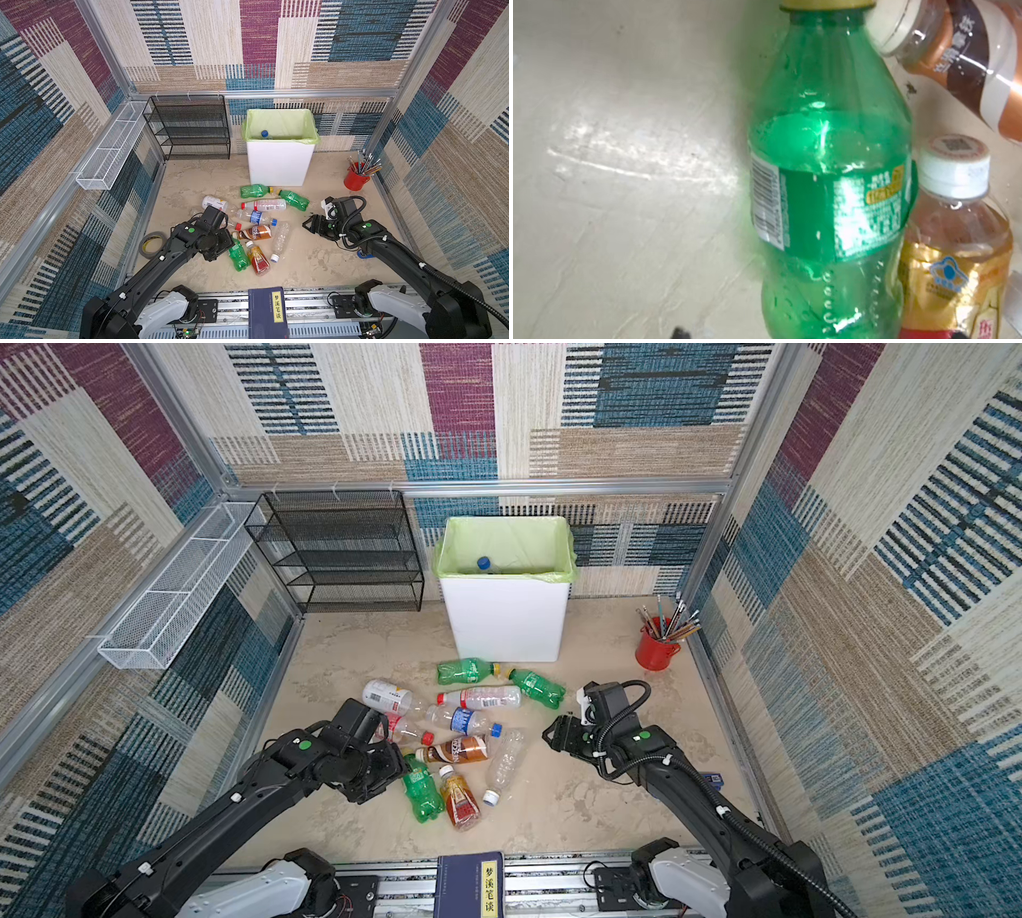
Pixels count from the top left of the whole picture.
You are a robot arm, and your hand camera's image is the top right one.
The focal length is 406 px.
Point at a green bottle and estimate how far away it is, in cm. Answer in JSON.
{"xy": [827, 171], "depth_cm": 12.6}
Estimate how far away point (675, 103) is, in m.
0.161
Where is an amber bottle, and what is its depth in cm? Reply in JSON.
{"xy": [952, 265], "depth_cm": 17.3}
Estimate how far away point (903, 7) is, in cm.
14.3
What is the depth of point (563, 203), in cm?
15.9
